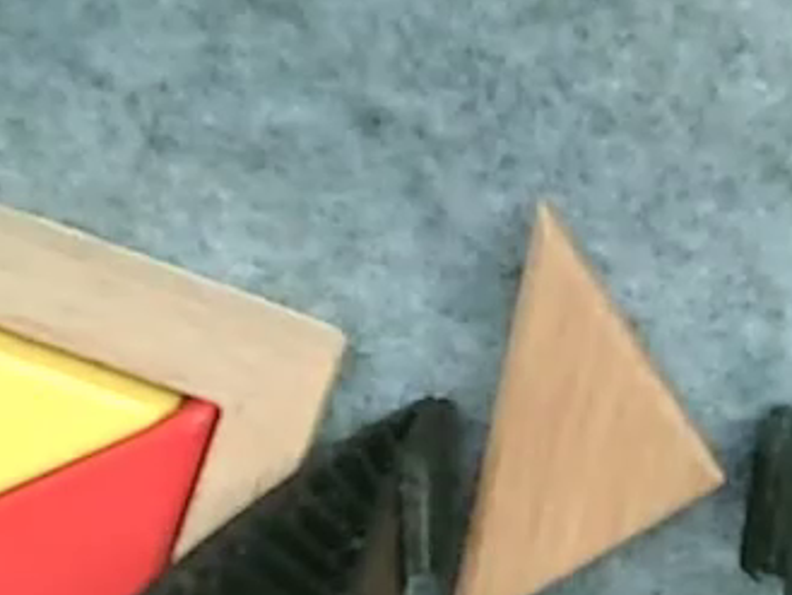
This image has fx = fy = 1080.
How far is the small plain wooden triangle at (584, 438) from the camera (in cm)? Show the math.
Actual span ≈ 2.4 cm
Opposite edges: (491, 419), (717, 467)
Span in pixels = sqrt((717 - 491)^2 + (467 - 419)^2) = 231 px
Depth = focal length * actual span / span in pixels = 1080 * 2.4 / 231 = 11.2 cm
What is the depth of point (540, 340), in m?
0.110
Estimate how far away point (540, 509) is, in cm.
11.2
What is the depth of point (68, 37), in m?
0.114
